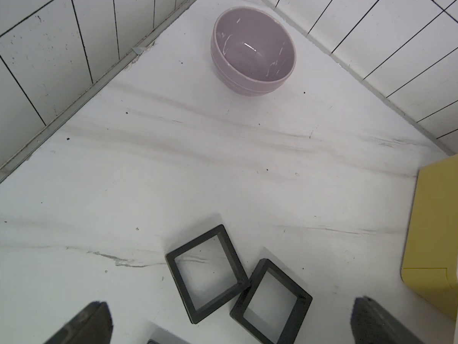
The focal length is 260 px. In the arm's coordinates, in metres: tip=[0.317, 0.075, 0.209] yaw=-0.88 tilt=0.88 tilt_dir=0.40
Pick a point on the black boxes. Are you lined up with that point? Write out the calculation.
Black boxes: at (207, 275)
Going straight down, the gripper lands at: (161, 283)
Gap right in the image: about 0.050 m
Gap up in the image: about 0.007 m
Image right, in the arm's axes = (cos(yaw), sin(yaw)) = (cos(-0.88), sin(-0.88)) = (0.637, -0.771)
Image up, in the arm's axes = (-sin(yaw), cos(yaw)) = (0.771, 0.637)
Move = gap right * image right + gap up * image up = 0.050 * (0.637, -0.771) + 0.007 * (0.771, 0.637) = (0.037, -0.034) m
Target = tip + move = (0.317, 0.075) + (0.037, -0.034) = (0.354, 0.041) m
Distance to move = sqrt(0.037^2 + (-0.034)^2) = 0.050 m
Lined up (within 0.02 m)? 0.050 >= 0.02, so no
